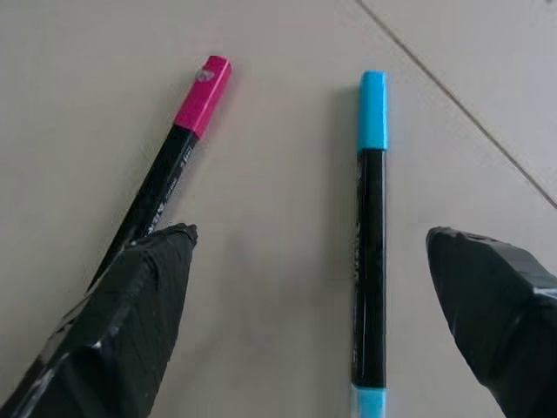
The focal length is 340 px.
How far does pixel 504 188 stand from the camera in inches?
5.53

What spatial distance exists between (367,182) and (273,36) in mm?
81

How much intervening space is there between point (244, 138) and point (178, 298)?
0.075 metres

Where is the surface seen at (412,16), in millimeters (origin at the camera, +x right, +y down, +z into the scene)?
(66, -92, 163)

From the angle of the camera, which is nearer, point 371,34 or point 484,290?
point 484,290

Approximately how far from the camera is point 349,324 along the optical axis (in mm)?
123

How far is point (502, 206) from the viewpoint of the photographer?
0.138 m

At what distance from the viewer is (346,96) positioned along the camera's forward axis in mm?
149

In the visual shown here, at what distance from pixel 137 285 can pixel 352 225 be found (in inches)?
3.46

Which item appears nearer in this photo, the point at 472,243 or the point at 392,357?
the point at 472,243

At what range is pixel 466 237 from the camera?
0.081m

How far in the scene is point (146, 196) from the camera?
12.4cm

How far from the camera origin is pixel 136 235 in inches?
4.76

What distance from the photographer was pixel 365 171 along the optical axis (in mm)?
130

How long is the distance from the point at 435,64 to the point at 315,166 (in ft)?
0.252

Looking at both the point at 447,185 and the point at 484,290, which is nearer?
the point at 484,290

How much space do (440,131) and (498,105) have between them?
3.2 cm

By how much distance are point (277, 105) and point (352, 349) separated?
0.100 meters

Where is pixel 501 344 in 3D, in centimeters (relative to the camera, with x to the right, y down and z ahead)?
(4.5, 2.7, 6.7)

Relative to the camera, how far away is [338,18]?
159 millimetres

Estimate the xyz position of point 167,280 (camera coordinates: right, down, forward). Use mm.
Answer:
(-25, 17, 78)
